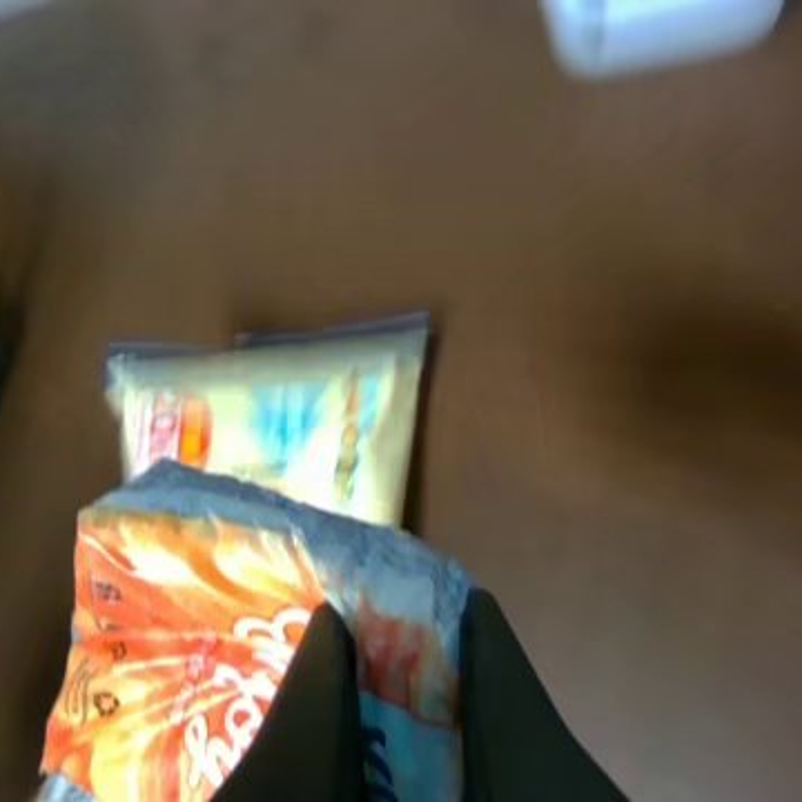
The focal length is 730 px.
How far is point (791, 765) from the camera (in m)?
0.21
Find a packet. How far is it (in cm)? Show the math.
Location: (284, 413)
Opposite edges: (119, 418), (415, 418)
Apparent size = 415 - 119 = 296 px
Actual size ≈ 11.9 cm
Distance = focal length × actual size / apparent size = 730 × 11.9 / 296 = 29.3 cm
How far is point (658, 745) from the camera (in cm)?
22.7
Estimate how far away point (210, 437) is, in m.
0.28
